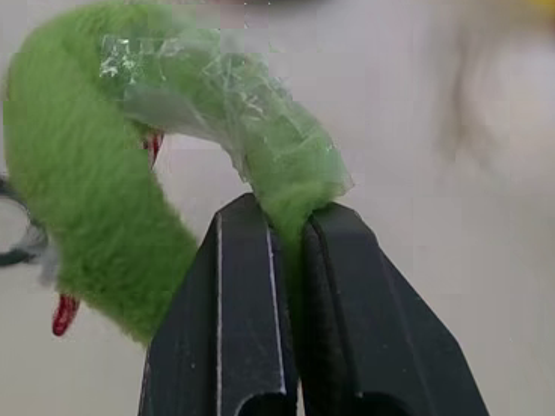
Operator: Need to know the nearer one: the spot at 260,107 or the spot at 226,284.
Robot: The spot at 226,284
Operator: Give me the depth of the spot at 35,195. (Unit: cm) Round it.
Robot: 9 centimetres
Operator: Tell me the distance from the viewpoint to the green plush keychain at pixel 100,175. (Unit: cm) Round it.
Robot: 9 centimetres
Operator: Quick one: depth of the spot at 266,263 in cm? Round it.
Robot: 7 centimetres
